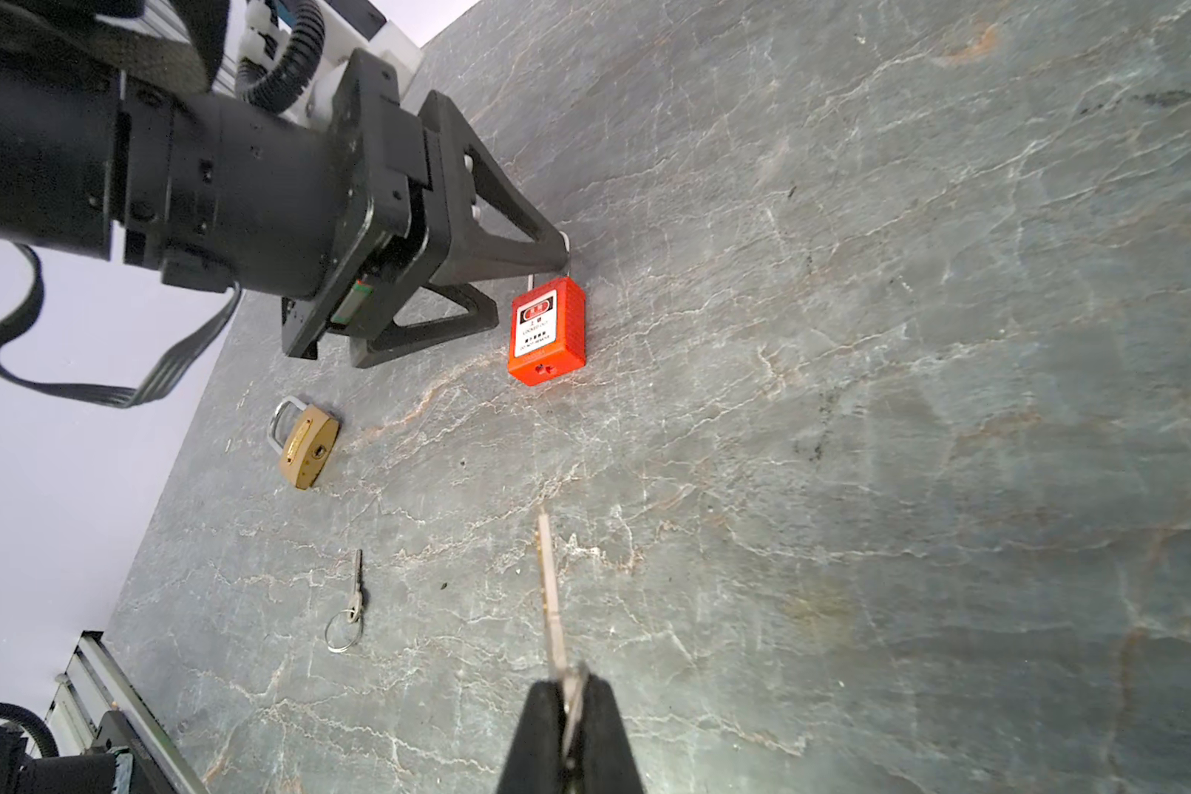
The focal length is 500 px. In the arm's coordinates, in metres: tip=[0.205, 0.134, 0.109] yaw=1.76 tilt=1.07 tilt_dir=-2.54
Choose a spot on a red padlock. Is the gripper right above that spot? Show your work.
Red padlock: at (547, 330)
Going straight down, the gripper lands at: (736, 701)
Offset right in the image: about -0.065 m
Offset up in the image: about 0.160 m
Image right, in the arm's axes = (cos(yaw), sin(yaw)) = (cos(1.76), sin(1.76)) = (-0.188, 0.982)
Image up, in the arm's axes = (-sin(yaw), cos(yaw)) = (-0.982, -0.188)
Move = offset right * image right + offset up * image up = -0.065 * (-0.188, 0.982) + 0.160 * (-0.982, -0.188) = (-0.145, -0.094) m
New position = tip + move = (0.205, 0.134) + (-0.145, -0.094) = (0.060, 0.040) m
Distance to move = sqrt((-0.145)^2 + (-0.094)^2) = 0.173 m
Lined up (within 0.02 m)? 0.173 >= 0.02, so no
